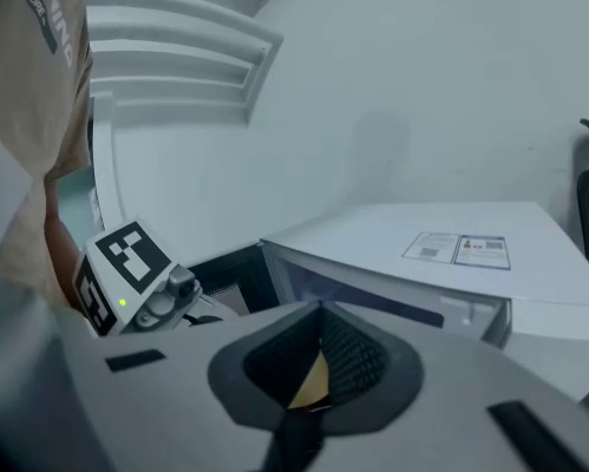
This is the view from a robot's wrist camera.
I want to know how far the spot at pixel 276,169 is from the camera. Measure in cm. Return JSON.
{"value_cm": 116.4}
Find the distance between the spot at pixel 272,178 and the camera. Measure in cm. Return JSON.
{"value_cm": 123.5}
For my depth test, please say which of the spot at pixel 204,201 and the spot at pixel 449,139 is the farther object. Return JSON.
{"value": "spot at pixel 204,201"}
Could you estimate how far the spot at pixel 327,312 is from the camera (cm)? Return JSON.
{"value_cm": 10.3}
From the camera's point of view, is the spot at pixel 460,119 or the spot at pixel 228,103 farther away? Return JSON.
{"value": "spot at pixel 228,103"}
